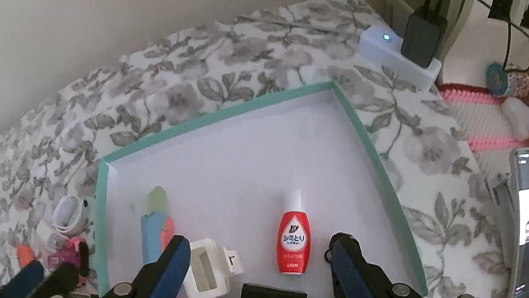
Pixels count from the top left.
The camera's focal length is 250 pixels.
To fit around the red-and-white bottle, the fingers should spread 26 mm.
